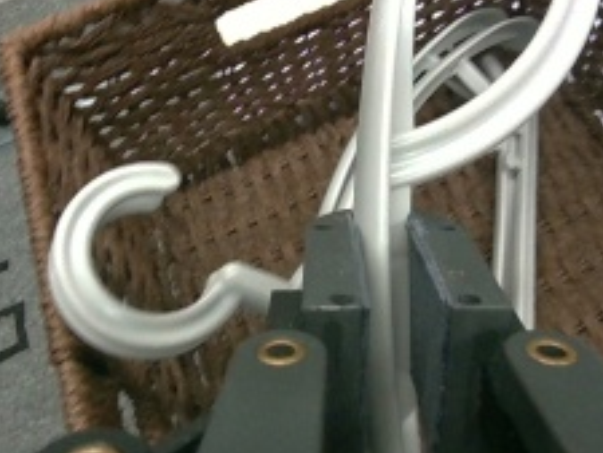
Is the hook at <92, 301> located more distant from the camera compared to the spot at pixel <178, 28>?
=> No
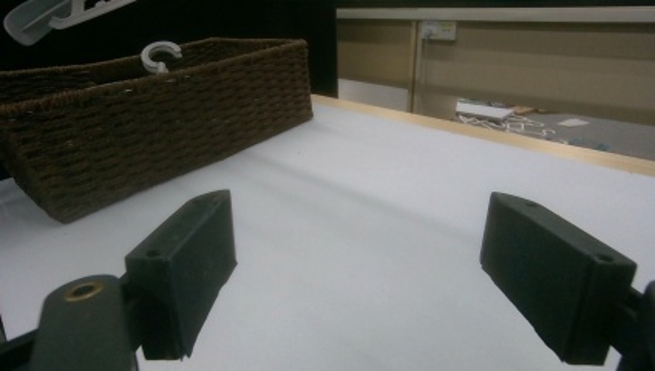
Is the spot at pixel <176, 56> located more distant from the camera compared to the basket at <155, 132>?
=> Yes
